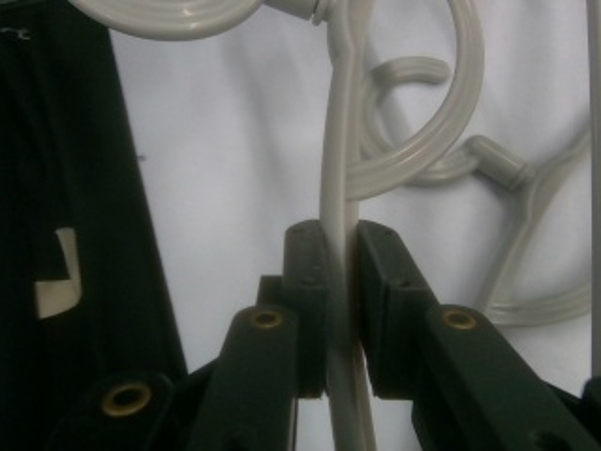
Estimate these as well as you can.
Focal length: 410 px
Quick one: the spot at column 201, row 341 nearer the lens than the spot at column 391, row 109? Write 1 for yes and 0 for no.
1
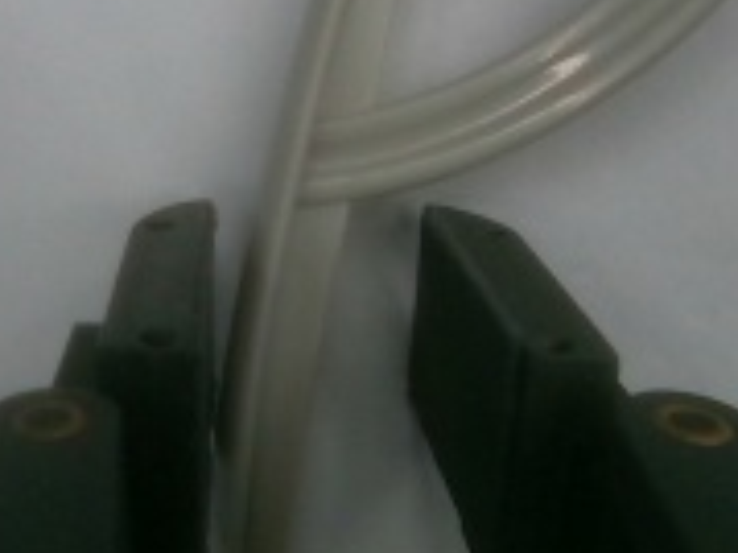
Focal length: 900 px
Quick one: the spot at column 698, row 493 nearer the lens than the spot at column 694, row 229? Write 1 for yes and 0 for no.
1
